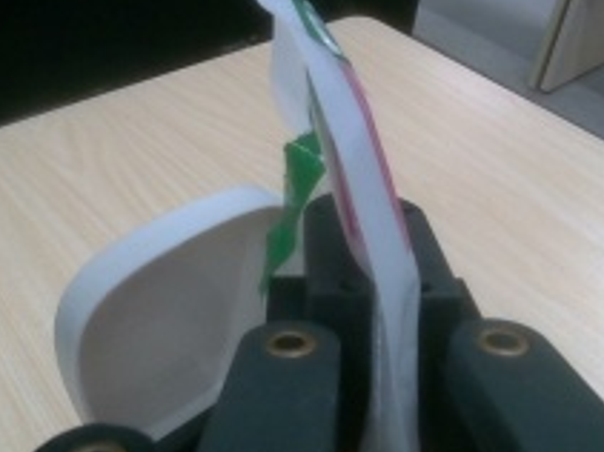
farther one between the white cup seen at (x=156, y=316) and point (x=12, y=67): Point (x=12, y=67).
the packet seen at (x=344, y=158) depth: 3.5 inches.
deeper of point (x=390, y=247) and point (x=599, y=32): Point (x=599, y=32).
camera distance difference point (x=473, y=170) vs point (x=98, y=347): 12.7 inches.
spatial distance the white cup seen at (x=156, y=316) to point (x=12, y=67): 32.8 inches.
